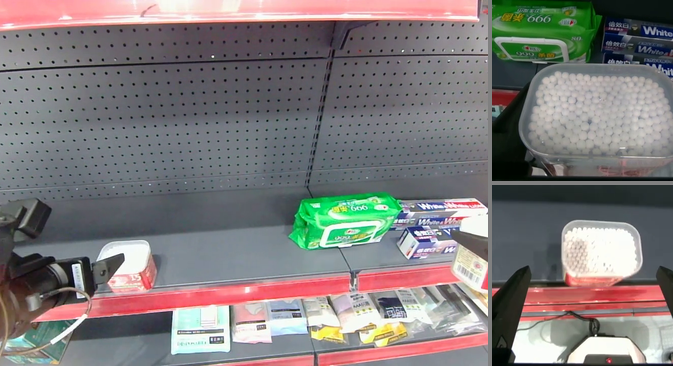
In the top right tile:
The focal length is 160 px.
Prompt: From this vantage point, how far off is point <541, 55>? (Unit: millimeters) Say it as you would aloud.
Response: two hundred ninety-seven millimetres

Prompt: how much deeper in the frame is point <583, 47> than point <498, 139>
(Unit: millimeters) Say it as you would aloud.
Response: two hundred one millimetres

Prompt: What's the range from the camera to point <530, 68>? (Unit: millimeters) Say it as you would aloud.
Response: three hundred thirty-four millimetres

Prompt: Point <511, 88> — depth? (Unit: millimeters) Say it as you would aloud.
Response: three hundred eighteen millimetres

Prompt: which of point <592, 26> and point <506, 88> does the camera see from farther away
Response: point <506, 88>

